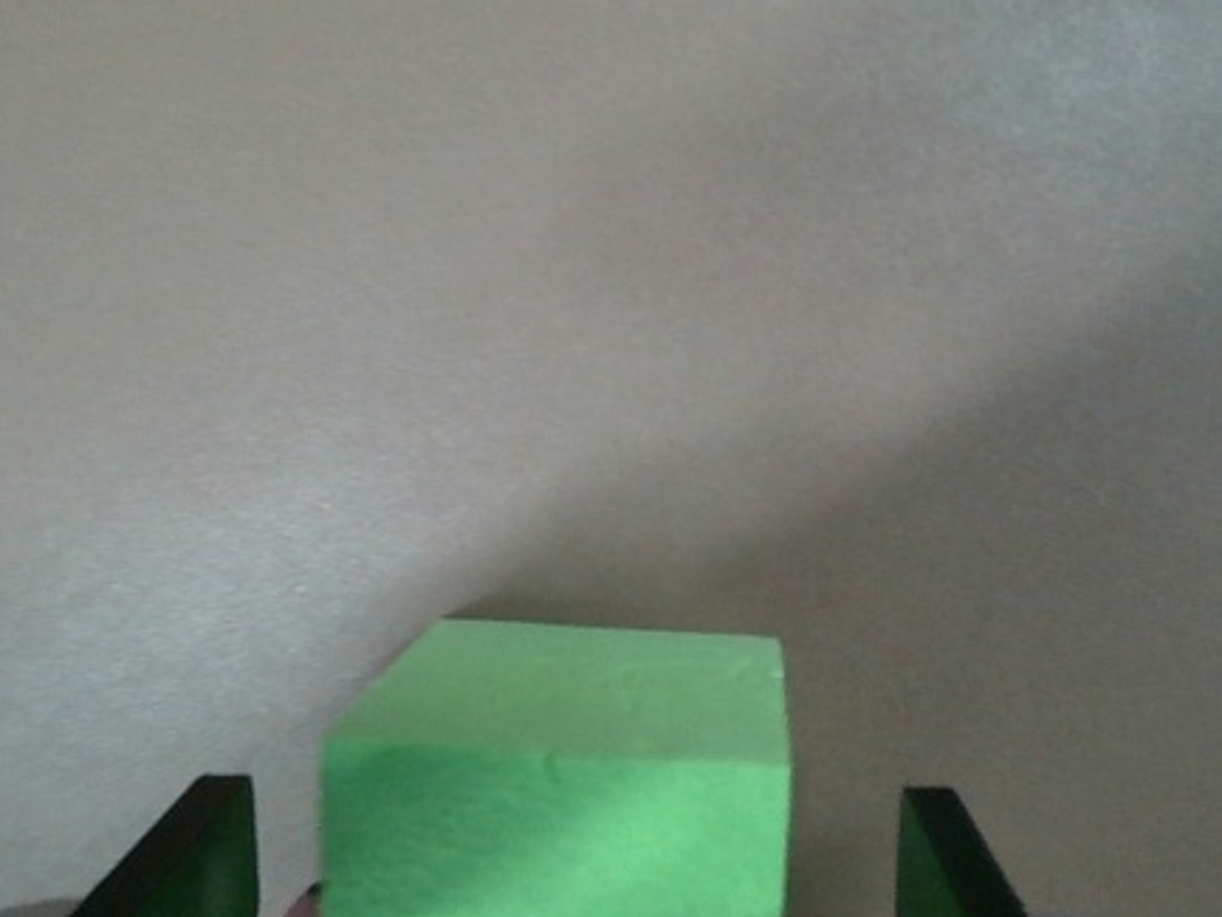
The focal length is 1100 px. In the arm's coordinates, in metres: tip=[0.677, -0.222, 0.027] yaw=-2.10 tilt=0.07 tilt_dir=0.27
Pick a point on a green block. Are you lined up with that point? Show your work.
Green block: pixel (557, 856)
Where the gripper would land: (577, 842)
Error right in the picture ≈ 0.001 m
Error up in the picture ≈ 0.011 m
Picture right, in the arm's axes = (cos(yaw), sin(yaw)) = (cos(-2.10), sin(-2.10)) = (-0.505, -0.863)
Picture up, in the arm's axes = (-sin(yaw), cos(yaw)) = (0.863, -0.505)
Move = error right × picture right + error up × picture up = 0.001 × (-0.505, -0.863) + 0.011 × (0.863, -0.505) = (0.009, -0.006) m
Target = tip + move = (0.677, -0.222) + (0.009, -0.006) = (0.686, -0.228) m
Length of the move = √(0.009² + (-0.006)²) = 0.011 m
Lined up (within 0.02 m)? 0.011 < 0.02, so yes
